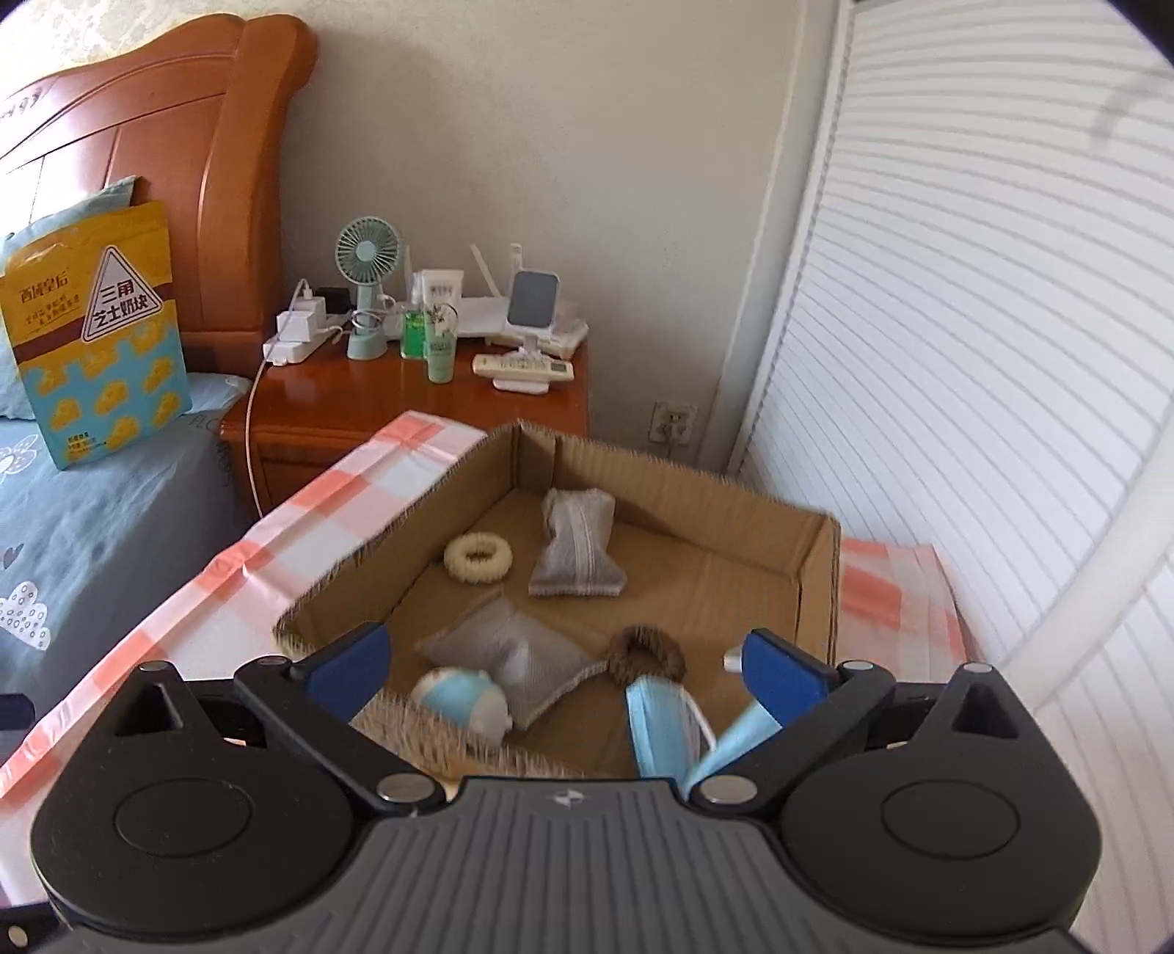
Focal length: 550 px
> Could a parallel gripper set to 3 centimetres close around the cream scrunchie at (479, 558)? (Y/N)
N
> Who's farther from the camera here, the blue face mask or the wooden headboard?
The wooden headboard
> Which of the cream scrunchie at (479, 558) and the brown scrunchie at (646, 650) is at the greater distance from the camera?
The cream scrunchie
